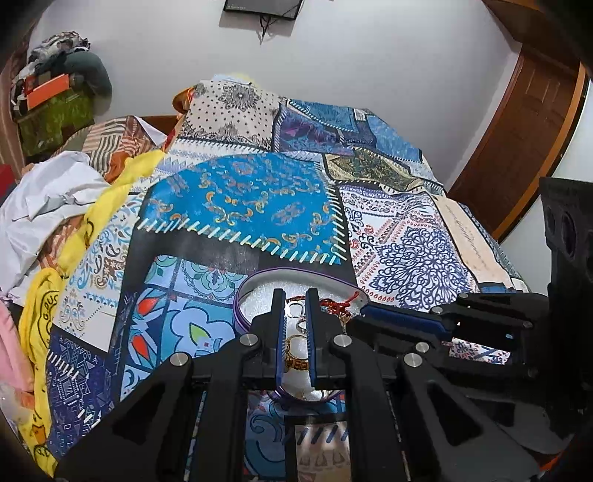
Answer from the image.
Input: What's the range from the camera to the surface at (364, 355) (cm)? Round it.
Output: About 7cm.
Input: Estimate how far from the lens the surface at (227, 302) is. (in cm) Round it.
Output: About 17cm.
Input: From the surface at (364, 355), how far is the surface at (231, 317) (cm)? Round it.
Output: About 12cm.
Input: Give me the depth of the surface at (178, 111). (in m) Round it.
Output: About 0.57m.
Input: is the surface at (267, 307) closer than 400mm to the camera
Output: Yes.
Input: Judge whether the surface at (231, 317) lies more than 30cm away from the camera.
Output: No.
